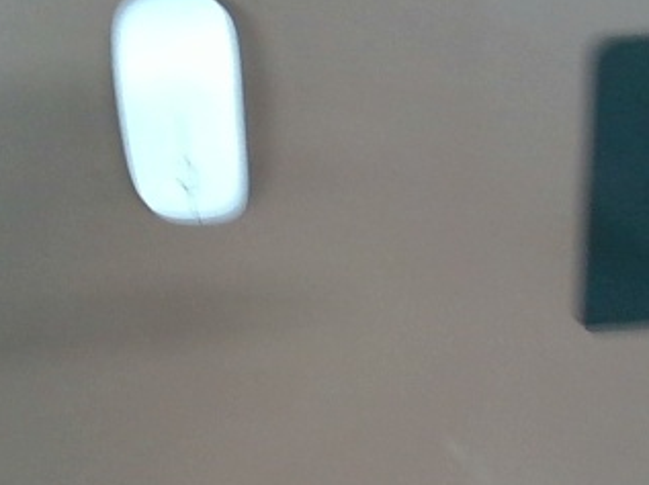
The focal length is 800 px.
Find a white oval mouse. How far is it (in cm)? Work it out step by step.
Pixel: (181, 107)
Edges: (117, 111), (244, 99)
Size in the image = sqrt((244 - 117)^2 + (111 - 99)^2) = 128 px
True size: about 6.5 cm
Depth = focal length * true size / size in the image = 800 * 6.5 / 128 = 40.6 cm
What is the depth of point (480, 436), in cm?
48.8
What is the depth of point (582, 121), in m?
0.409
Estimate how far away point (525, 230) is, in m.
0.434
